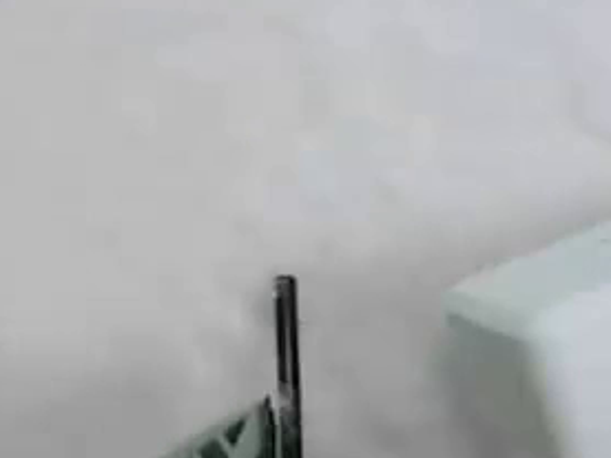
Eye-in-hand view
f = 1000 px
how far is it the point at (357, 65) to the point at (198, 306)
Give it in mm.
39 mm.

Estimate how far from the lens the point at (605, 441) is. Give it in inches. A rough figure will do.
5 in.

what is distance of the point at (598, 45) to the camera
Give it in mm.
123 mm.

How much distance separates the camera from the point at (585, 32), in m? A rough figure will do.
0.12 m.

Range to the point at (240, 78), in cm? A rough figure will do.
13 cm.

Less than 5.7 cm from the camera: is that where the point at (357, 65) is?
No.

